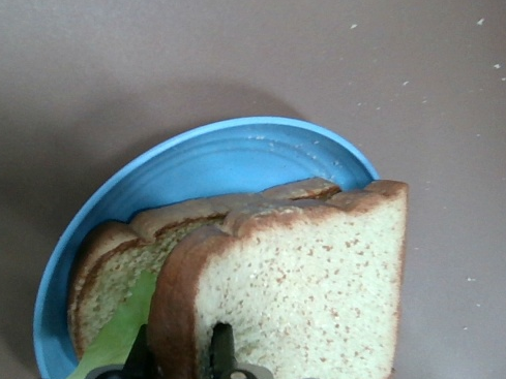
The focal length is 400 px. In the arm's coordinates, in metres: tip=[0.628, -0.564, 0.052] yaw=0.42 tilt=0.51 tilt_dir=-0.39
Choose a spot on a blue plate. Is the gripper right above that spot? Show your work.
Blue plate: pixel (240, 155)
Where the gripper would land: (150, 270)
Gap right in the image ≈ 0.049 m
Gap up in the image ≈ 0.059 m
Image right, in the arm's axes = (cos(yaw), sin(yaw)) = (cos(0.42), sin(0.42)) = (0.913, 0.408)
Image up, in the arm's axes = (-sin(yaw), cos(yaw)) = (-0.408, 0.913)
Move = gap right × image right + gap up × image up = 0.049 × (0.913, 0.408) + 0.059 × (-0.408, 0.913) = (0.021, 0.074) m
New position = tip + move = (0.628, -0.564) + (0.021, 0.074) = (0.649, -0.490) m
Distance to move = √(0.021² + 0.074²) = 0.077 m
Lined up (within 0.02 m)? 0.077 ≥ 0.02, so no
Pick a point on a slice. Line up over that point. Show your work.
Slice: pixel (302, 275)
Where the gripper would land: (150, 270)
Gap right in the image ≈ 0.051 m
Gap up in the image ≈ 0.024 m
Image right, in the arm's axes = (cos(yaw), sin(yaw)) = (cos(0.42), sin(0.42)) = (0.913, 0.408)
Image up, in the arm's axes = (-sin(yaw), cos(yaw)) = (-0.408, 0.913)
Move = gap right × image right + gap up × image up = 0.051 × (0.913, 0.408) + 0.024 × (-0.408, 0.913) = (0.037, 0.043) m
New position = tip + move = (0.628, -0.564) + (0.037, 0.043) = (0.665, -0.521) m
Distance to move = √(0.037² + 0.043²) = 0.057 m
Lined up before the move (within 0.02 m)? 0.057 ≥ 0.02, so no
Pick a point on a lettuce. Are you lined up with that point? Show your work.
Lettuce: pixel (111, 346)
Where the gripper would land: (150, 270)
Gap right in the image ≈ -0.029 m
Gap up in the image ≈ 0.004 m
Image right, in the arm's axes = (cos(yaw), sin(yaw)) = (cos(0.42), sin(0.42)) = (0.913, 0.408)
Image up, in the arm's axes = (-sin(yaw), cos(yaw)) = (-0.408, 0.913)
Move = gap right × image right + gap up × image up = -0.029 × (0.913, 0.408) + 0.004 × (-0.408, 0.913) = (-0.028, -0.008) m
New position = tip + move = (0.628, -0.564) + (-0.028, -0.008) = (0.600, -0.572) m
Distance to move = √((-0.028)² + (-0.008)²) = 0.029 m
Lined up (within 0.02 m)? 0.029 ≥ 0.02, so no
